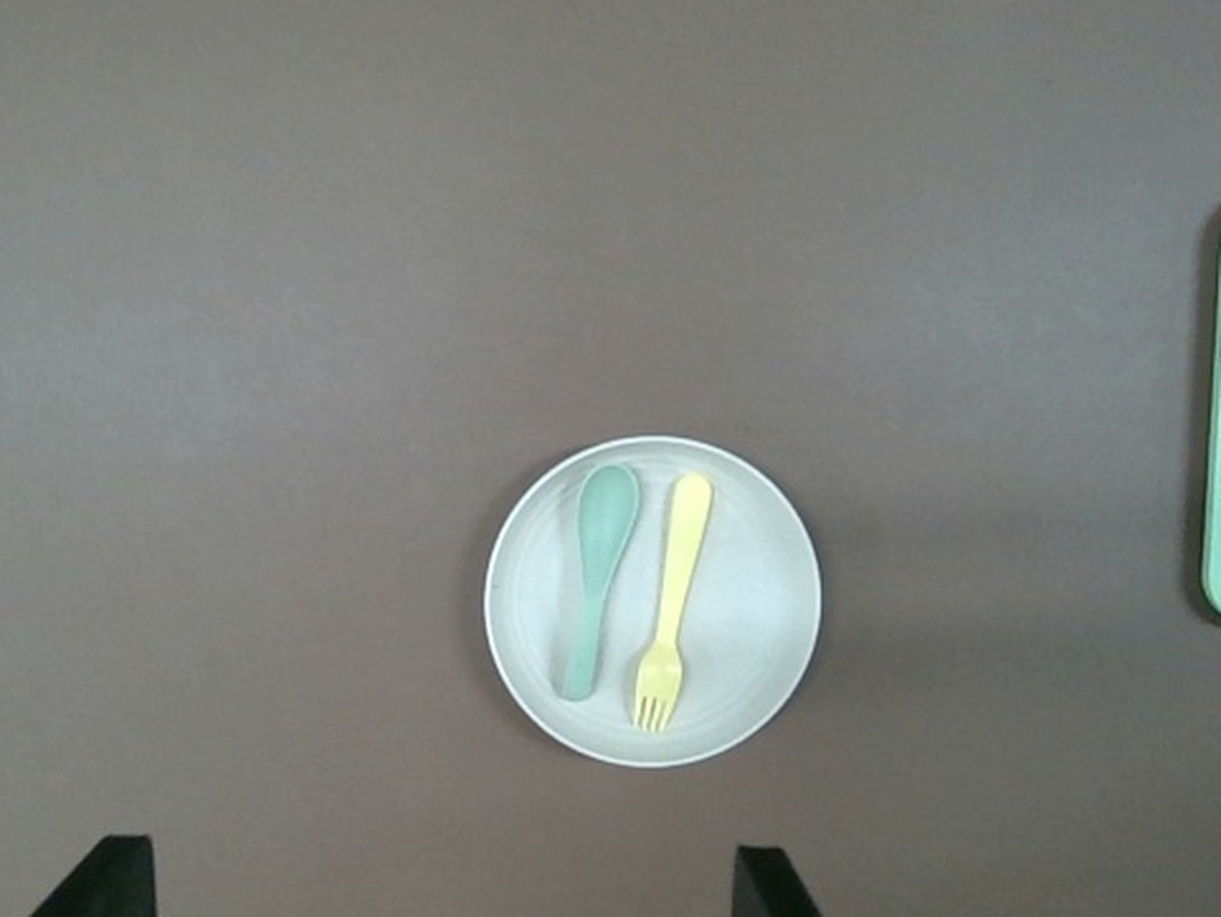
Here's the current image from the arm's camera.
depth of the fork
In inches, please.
23.6 inches

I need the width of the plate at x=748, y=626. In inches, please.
7.9 inches

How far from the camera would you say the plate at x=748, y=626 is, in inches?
23.8 inches

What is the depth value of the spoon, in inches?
23.1 inches

